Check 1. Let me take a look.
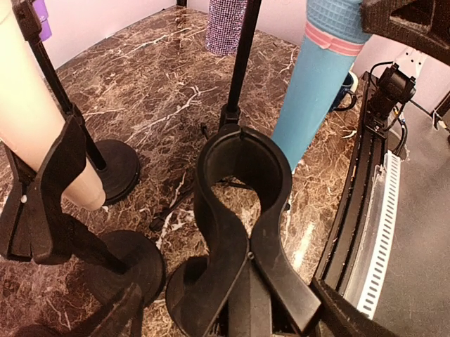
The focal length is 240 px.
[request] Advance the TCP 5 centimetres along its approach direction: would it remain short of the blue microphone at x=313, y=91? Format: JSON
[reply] {"result": true}
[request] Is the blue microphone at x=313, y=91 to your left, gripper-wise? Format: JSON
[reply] {"result": false}
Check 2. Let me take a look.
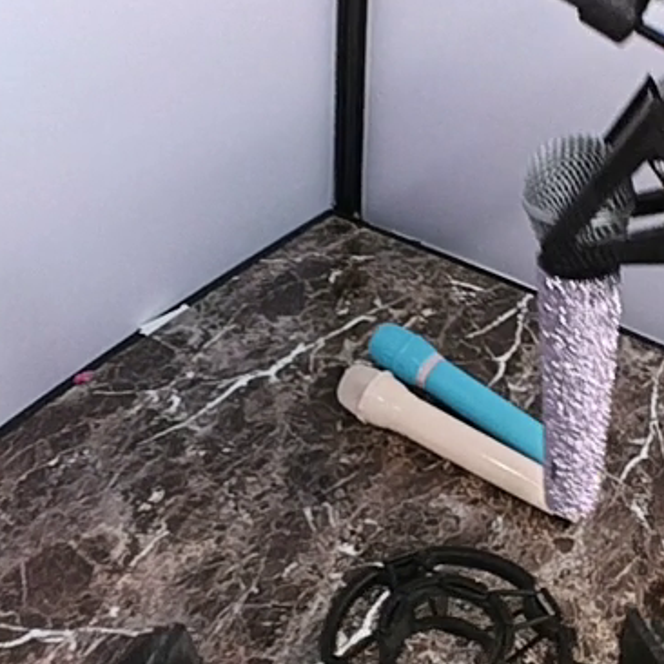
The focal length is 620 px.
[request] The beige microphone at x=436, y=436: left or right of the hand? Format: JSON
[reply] {"result": "right"}
